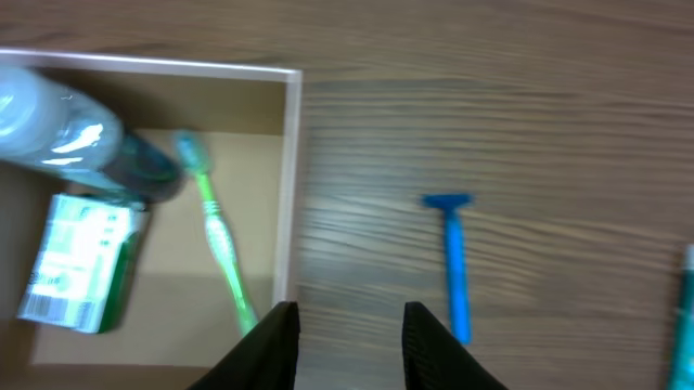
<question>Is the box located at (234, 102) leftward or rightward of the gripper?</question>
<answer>left</answer>
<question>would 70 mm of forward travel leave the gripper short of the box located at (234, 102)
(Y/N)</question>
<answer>Y</answer>
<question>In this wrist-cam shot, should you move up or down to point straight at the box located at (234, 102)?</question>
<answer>up</answer>
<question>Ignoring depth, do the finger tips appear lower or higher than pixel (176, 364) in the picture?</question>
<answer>higher</answer>
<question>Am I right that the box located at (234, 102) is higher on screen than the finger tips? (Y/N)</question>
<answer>Y</answer>
